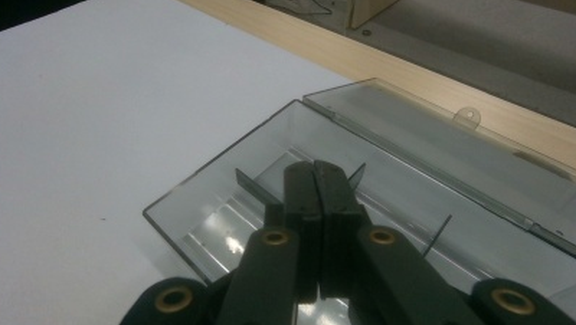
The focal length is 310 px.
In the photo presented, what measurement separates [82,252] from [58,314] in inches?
1.44

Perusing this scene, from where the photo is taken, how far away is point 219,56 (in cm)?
33.2

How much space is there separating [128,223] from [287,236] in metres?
0.175

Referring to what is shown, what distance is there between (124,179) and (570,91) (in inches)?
66.34

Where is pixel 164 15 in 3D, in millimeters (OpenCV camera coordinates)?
(-155, -186, 392)

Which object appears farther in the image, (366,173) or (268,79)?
(268,79)

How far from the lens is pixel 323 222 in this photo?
0.258ft

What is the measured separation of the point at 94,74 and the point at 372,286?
35.2 cm

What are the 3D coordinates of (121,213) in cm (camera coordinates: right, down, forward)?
(-11.4, 3.5, 21.2)

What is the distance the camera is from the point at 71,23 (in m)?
0.381

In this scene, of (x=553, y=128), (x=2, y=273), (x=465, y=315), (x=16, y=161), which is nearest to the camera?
(x=465, y=315)

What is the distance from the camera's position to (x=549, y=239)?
151mm

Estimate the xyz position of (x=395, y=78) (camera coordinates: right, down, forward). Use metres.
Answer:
(0.114, -0.090, 0.335)

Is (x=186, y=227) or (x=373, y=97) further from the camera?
(x=373, y=97)

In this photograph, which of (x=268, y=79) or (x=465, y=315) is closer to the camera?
(x=465, y=315)

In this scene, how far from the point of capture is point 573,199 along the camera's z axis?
214 mm

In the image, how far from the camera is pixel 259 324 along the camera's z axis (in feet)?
0.157

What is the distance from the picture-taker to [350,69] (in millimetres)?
348

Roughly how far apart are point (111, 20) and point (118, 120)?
7.57 inches

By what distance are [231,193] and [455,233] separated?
14.3cm

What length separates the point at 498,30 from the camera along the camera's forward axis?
5.204ft

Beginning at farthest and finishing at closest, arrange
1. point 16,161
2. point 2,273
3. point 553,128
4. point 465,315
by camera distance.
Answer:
point 553,128 > point 16,161 > point 2,273 > point 465,315

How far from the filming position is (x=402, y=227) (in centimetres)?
19.8
